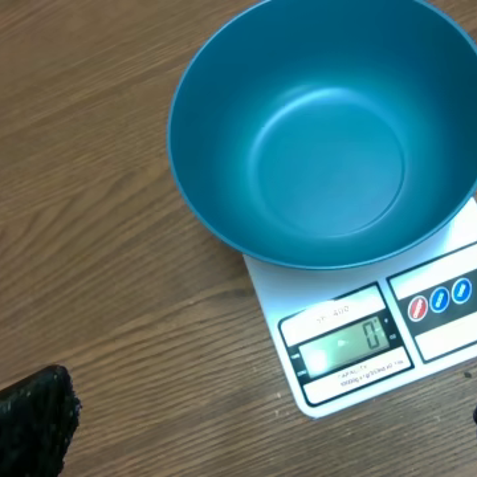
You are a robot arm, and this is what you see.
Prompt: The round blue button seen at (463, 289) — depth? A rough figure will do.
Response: 263 mm

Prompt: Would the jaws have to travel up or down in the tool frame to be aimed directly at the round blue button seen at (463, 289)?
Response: down

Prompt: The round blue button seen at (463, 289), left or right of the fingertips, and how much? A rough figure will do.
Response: right 109 mm

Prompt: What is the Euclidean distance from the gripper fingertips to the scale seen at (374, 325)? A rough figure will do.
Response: 179 mm

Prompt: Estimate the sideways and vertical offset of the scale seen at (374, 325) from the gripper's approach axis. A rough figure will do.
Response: right 55 mm, down 92 mm

